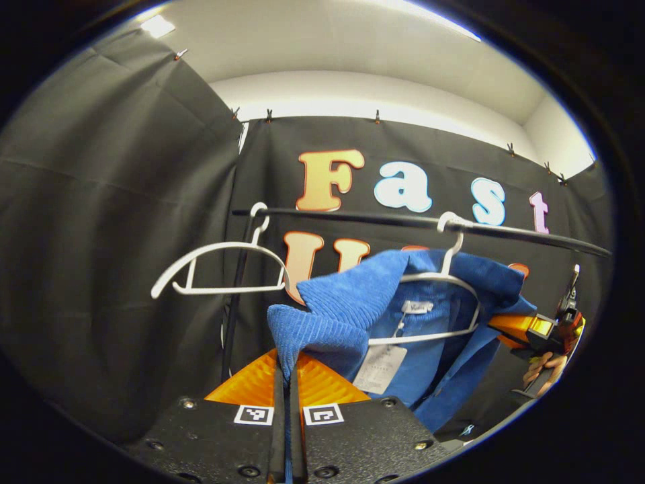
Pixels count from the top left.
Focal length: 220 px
In the depth comparison of the blue ribbed corduroy jacket near (398,316) and the black horizontal clothes rail near (371,218), the closer one is the blue ribbed corduroy jacket.
From the lens, the point at (199,99) is about twenty-three inches away.
In camera coordinates, the point at (206,204) has a depth of twenty-nine inches.
Measured in 3D, the distance from the point at (287,383) to the black horizontal clothes rail near (371,218) is eleven inches.
